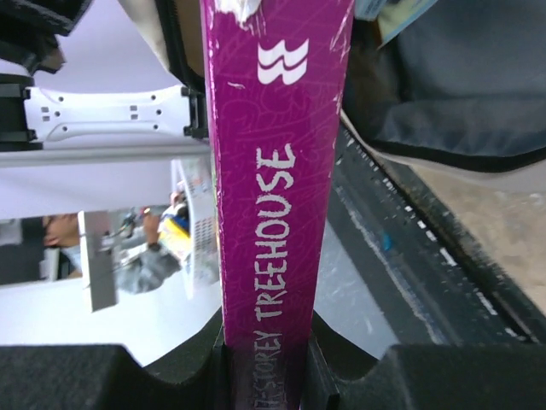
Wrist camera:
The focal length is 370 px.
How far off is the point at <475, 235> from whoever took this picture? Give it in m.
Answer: 0.28m
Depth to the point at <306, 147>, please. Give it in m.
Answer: 0.07m
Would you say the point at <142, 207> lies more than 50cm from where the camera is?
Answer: yes
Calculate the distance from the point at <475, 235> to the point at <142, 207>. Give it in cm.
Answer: 99cm
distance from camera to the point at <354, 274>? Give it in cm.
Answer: 42cm
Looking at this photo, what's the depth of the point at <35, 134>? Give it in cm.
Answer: 45cm
